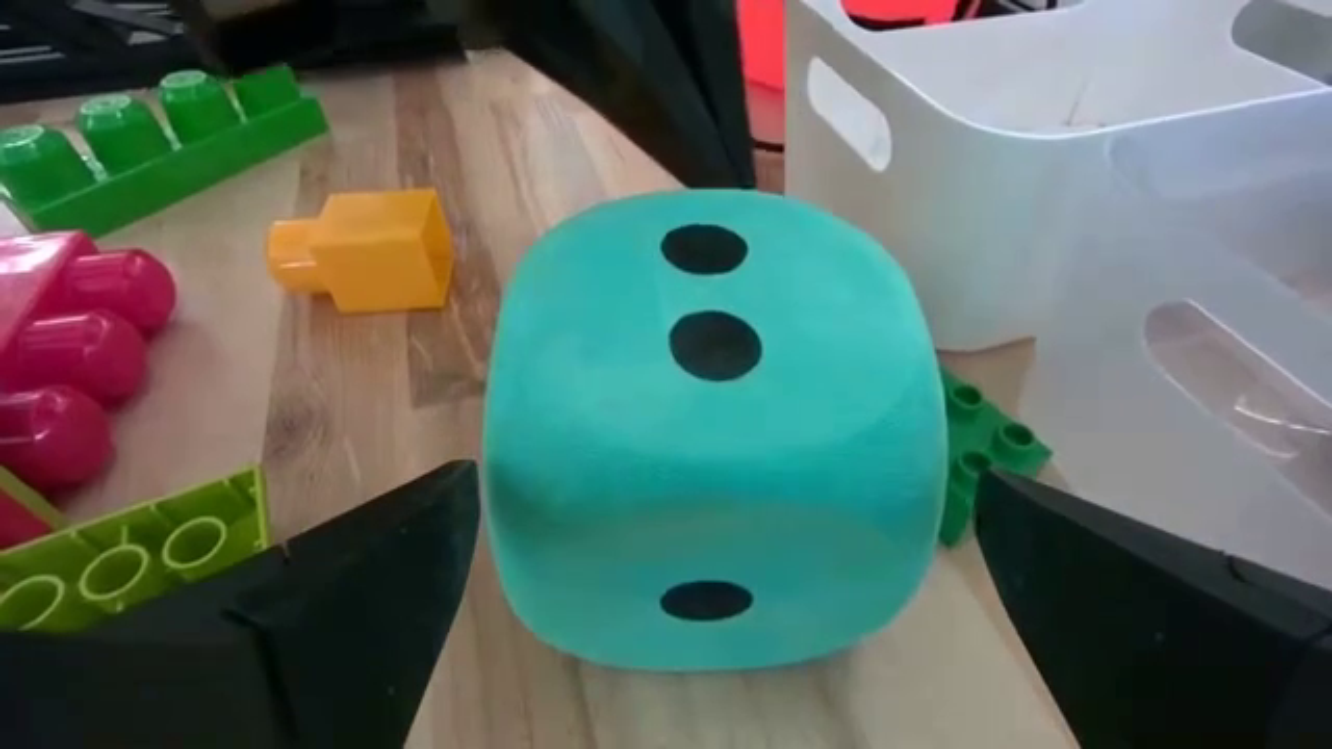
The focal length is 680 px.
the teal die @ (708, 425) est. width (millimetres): 77
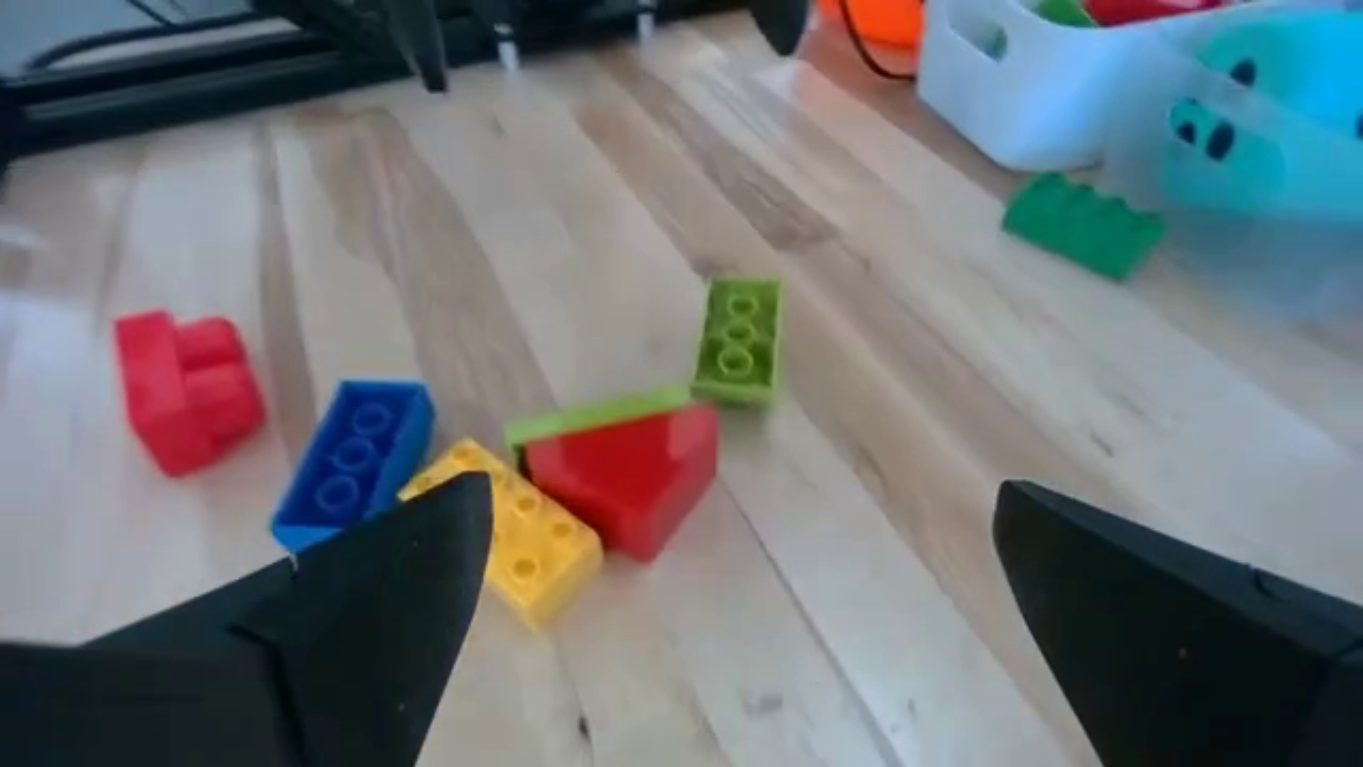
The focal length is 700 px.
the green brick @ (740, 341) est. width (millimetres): 30
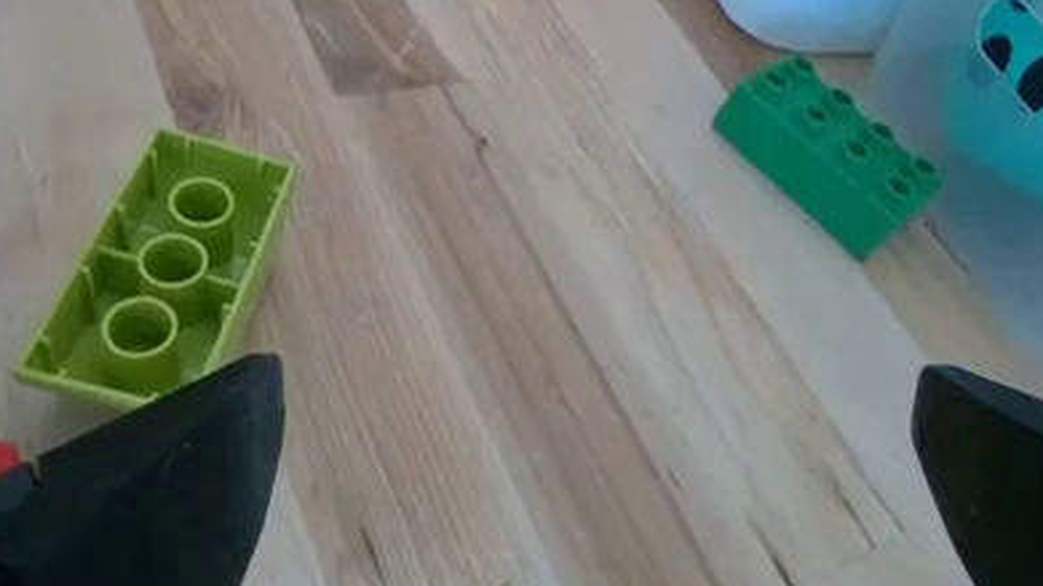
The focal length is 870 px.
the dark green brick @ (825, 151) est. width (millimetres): 36
